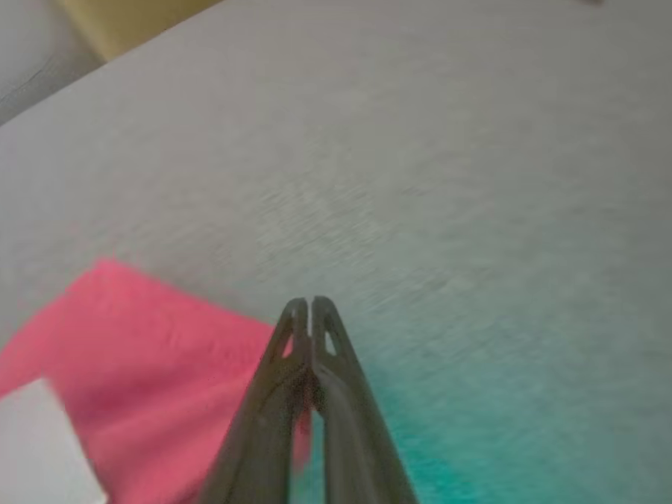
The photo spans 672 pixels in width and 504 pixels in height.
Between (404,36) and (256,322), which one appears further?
(404,36)

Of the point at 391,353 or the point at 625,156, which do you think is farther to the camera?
the point at 625,156

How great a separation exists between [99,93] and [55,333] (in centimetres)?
17.8

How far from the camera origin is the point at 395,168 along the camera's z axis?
0.157m

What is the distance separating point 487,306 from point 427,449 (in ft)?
0.161

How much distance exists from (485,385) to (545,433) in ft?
0.064

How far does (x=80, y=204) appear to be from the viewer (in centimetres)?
17.4

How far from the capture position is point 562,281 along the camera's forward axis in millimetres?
125

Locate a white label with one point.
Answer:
(28, 444)

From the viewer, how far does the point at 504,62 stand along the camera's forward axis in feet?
0.603

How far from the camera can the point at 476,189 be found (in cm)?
14.7

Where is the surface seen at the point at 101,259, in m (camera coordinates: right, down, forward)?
(-0.102, 0.003, 0.152)

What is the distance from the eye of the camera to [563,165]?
148 mm

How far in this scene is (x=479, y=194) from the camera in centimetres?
14.6

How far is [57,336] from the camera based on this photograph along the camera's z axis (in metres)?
0.131

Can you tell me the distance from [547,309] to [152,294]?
0.139 m

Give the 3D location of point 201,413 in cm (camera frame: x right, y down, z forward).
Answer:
(-4.4, 5.3, 11.3)

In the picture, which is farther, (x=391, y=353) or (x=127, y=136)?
(x=127, y=136)
